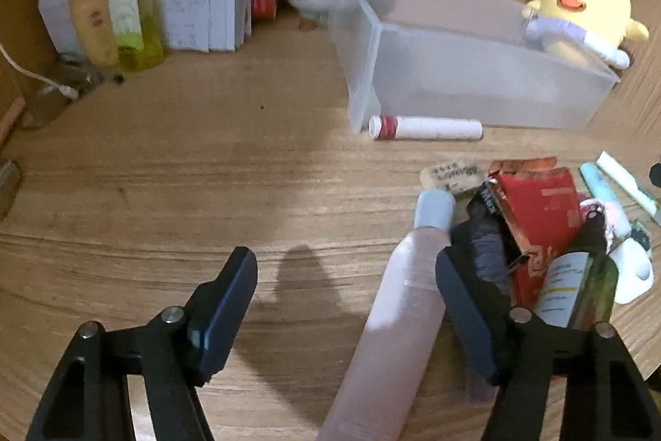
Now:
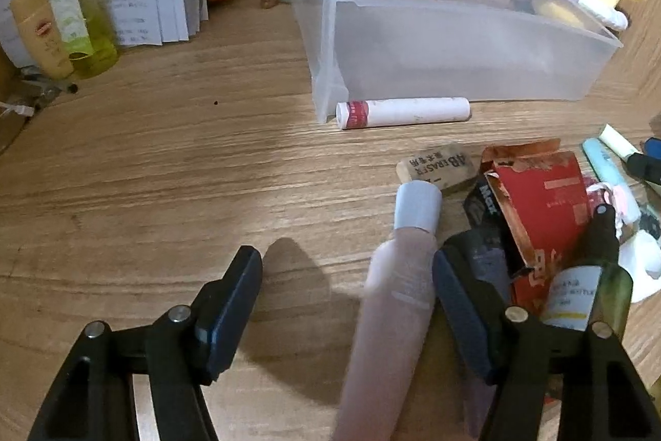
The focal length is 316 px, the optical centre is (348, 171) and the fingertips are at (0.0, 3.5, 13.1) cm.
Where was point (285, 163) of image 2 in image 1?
[324, 162]
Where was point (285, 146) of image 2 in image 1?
[324, 148]
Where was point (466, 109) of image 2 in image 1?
[479, 130]
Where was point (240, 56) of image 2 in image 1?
[282, 69]
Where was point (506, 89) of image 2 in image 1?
[515, 116]
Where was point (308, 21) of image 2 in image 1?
[345, 45]
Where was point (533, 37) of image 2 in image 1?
[540, 72]
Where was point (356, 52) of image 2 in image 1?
[390, 73]
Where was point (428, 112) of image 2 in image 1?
[447, 130]
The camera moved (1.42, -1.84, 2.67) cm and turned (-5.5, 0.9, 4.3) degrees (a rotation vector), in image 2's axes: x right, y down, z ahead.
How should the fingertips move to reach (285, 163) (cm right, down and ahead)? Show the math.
Match in image 1: (324, 162)
Lens distortion: small
Without the rotation = (324, 162) rotated by (5.5, -0.9, -4.3) degrees = (317, 133)
Disparity in x = 317 - 285 = 32 px
Pixels from centre = 317 - 348 = -31 px
Depth = (focal length * move right - pixels from centre * move ahead) / disparity = (316 * 1.42 - (-31) * 2.67) / 32 = (448.72 - (-82.77)) / 32 = 531.49 / 32 = 16.6 cm
Right of the camera = (x - centre x) * depth / focal length = (285 - 348) * 16.6 / 316 = -3.3 cm
Down from the camera = (y - centre y) * depth / focal length = (163 - 171) * 16.6 / 316 = -0.4 cm
From the fingertips = (right, down, depth) - fingertips = (-3.3, -0.4, 16.6) - (0.0, 3.5, 13.1) = (-3.3, -3.9, 3.5) cm
If I closed now, would that point be between the fingertips? no
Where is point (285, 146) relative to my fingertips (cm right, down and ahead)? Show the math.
Match in image 1: (324, 148)
Lens distortion: small
Without the rotation = (324, 148) rotated by (5.5, -0.9, -4.3) degrees = (316, 119)
Disparity in x = 316 - 285 = 31 px
Pixels from centre = 316 - 348 = -32 px
Depth = (focal length * move right - pixels from centre * move ahead) / disparity = (316 * 1.42 - (-32) * 2.67) / 31 = (448.72 - (-85.44)) / 31 = 534.16 / 31 = 17.2 cm
Right of the camera = (x - centre x) * depth / focal length = (285 - 348) * 17.2 / 316 = -3.4 cm
Down from the camera = (y - centre y) * depth / focal length = (146 - 171) * 17.2 / 316 = -1.4 cm
From the fingertips = (right, down, depth) - fingertips = (-3.4, -1.4, 17.2) - (0.0, 3.5, 13.1) = (-3.4, -4.9, 4.1) cm
If I closed now, would that point be between the fingertips? no
